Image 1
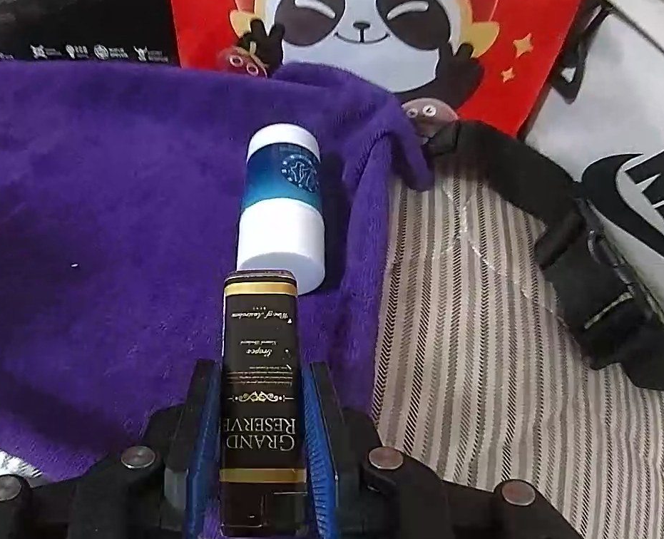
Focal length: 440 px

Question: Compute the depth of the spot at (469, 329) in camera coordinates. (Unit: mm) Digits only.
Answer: 201

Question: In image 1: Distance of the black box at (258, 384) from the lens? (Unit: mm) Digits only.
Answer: 111

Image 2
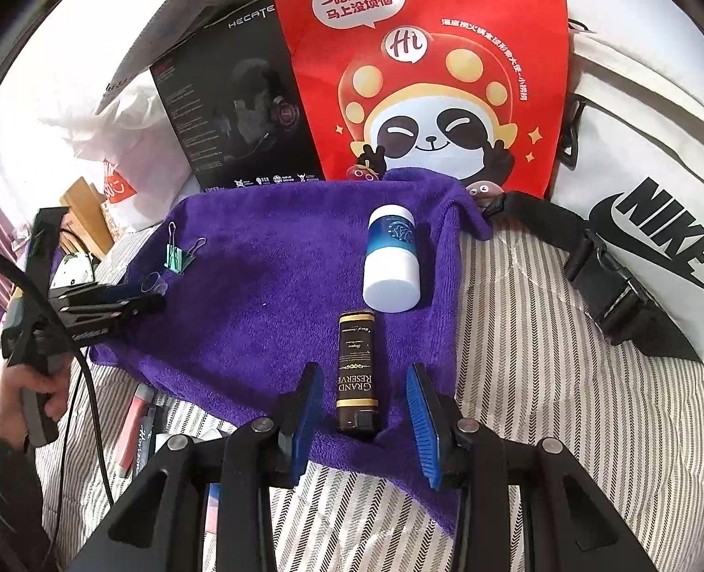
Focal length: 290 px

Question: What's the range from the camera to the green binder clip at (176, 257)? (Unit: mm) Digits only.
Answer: 266

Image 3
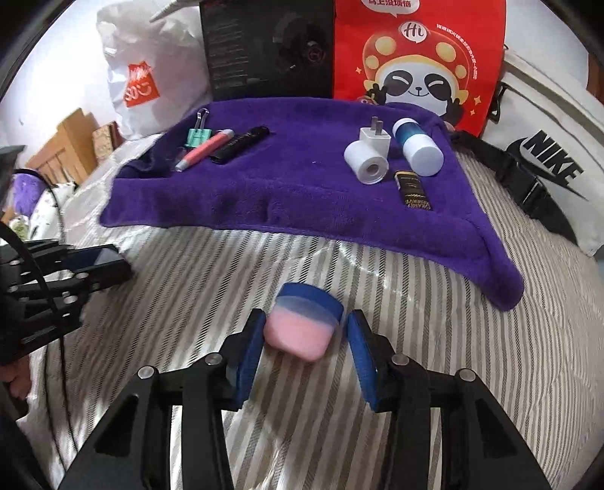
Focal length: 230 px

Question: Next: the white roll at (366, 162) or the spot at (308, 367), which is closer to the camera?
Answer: spot at (308, 367)

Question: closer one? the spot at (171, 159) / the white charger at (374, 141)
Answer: white charger at (374, 141)

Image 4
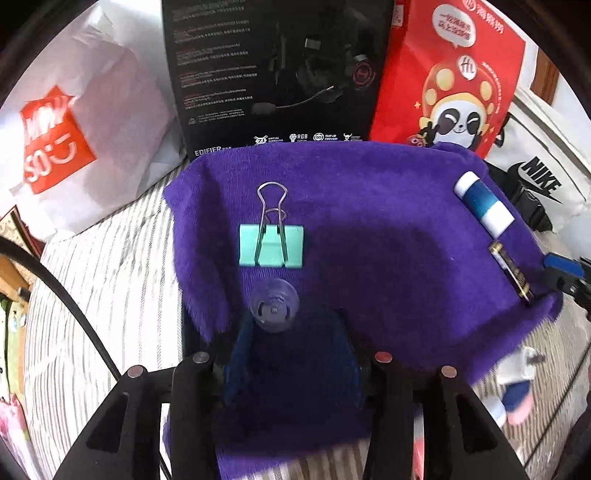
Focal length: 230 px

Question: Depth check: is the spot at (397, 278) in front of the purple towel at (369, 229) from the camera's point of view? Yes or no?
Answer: yes

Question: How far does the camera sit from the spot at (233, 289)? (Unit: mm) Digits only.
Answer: 136

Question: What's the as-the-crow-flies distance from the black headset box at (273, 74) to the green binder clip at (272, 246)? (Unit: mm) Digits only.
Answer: 159

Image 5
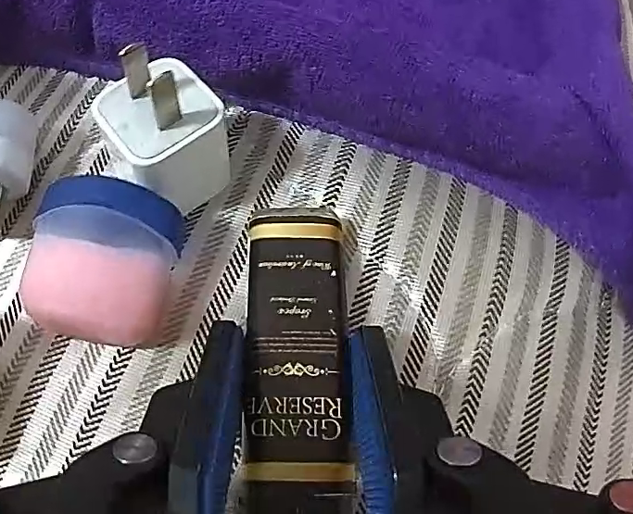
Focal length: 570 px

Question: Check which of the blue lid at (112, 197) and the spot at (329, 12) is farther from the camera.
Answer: spot at (329, 12)

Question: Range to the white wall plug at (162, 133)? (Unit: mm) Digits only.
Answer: 122

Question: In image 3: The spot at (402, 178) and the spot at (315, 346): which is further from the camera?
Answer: spot at (402, 178)

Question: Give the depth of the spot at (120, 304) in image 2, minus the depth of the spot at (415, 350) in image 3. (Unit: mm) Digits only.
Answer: 70

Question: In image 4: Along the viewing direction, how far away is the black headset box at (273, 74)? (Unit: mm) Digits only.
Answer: 156

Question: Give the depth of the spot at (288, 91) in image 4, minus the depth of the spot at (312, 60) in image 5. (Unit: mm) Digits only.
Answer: 45

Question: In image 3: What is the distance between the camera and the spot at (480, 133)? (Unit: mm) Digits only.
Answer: 235

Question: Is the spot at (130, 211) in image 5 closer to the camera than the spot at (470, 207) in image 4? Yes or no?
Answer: yes

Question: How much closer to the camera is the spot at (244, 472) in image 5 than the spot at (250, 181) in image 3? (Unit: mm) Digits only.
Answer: 32

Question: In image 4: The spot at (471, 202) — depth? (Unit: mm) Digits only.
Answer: 184

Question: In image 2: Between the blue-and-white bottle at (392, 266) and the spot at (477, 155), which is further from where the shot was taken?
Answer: spot at (477, 155)

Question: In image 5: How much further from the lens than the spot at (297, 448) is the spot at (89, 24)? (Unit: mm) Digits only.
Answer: 36

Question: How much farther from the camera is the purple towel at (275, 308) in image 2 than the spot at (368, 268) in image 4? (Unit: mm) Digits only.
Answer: 58

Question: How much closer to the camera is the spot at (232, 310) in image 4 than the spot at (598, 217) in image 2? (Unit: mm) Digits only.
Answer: 40

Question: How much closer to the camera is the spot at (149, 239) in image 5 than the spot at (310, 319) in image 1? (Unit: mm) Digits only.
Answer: 65

